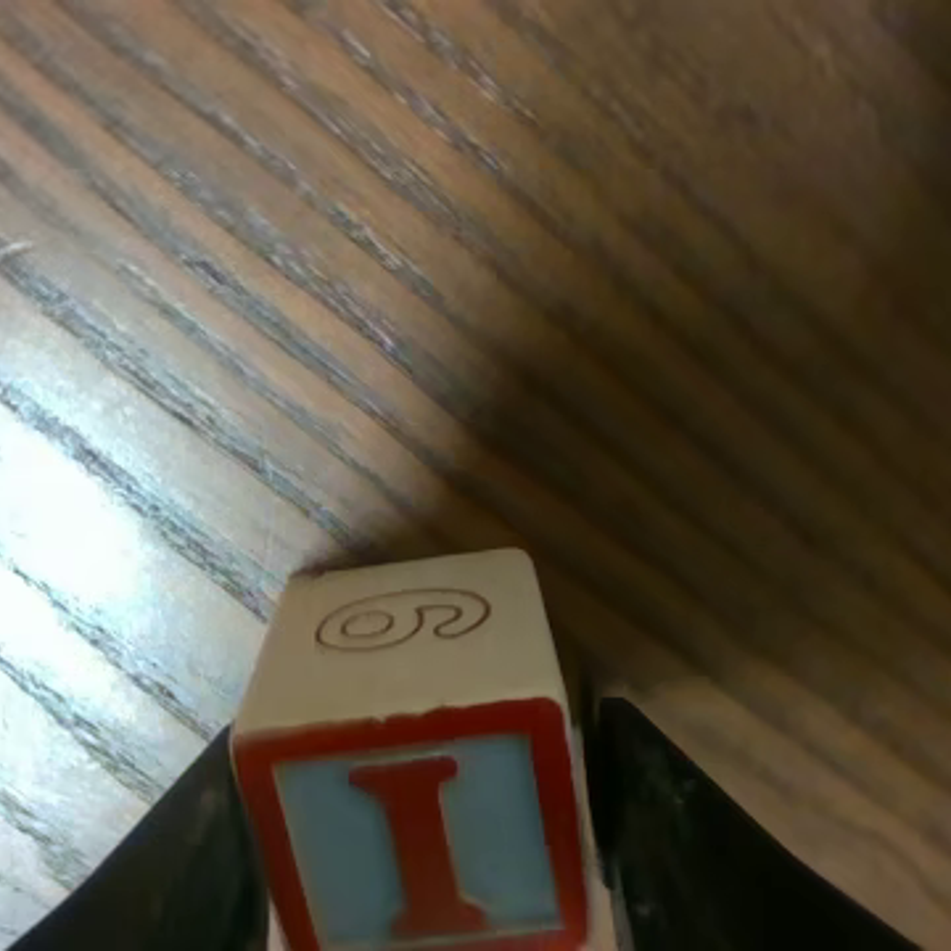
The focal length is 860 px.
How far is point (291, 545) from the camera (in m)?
0.100
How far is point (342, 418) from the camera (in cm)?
9.5
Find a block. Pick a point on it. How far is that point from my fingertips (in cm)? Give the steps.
Where the fingertips would meet: at (402, 785), depth ≈ 9.5 cm
Block: at (402, 743), depth ≈ 7.4 cm
Ahead = object depth - fingertip depth = 7.4 - 9.5 = -2.1 cm
Right of the fingertips ≈ 0.0 cm
Down from the fingertips ≈ -1.1 cm
Distance = √(ahead² + right² + down²) = √((-2.1)² + 0.0² + (-1.1)²) = 2.4 cm
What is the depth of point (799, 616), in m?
0.101
